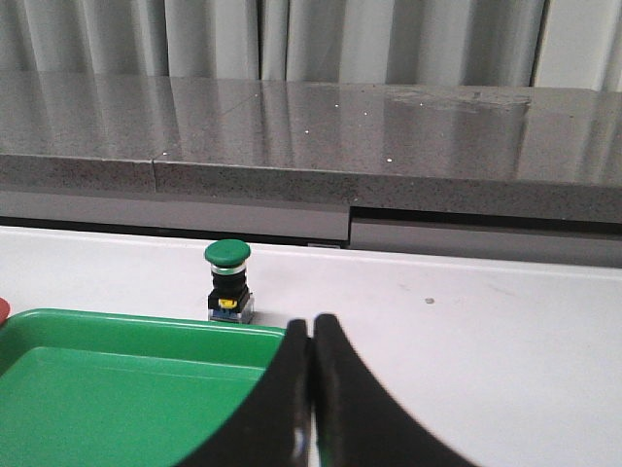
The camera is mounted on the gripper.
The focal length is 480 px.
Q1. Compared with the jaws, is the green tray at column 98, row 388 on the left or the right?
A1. Left

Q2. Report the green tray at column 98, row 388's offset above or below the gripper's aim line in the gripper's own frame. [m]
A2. Down by 0.169 m

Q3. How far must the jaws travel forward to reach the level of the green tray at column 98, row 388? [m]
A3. 0.192 m

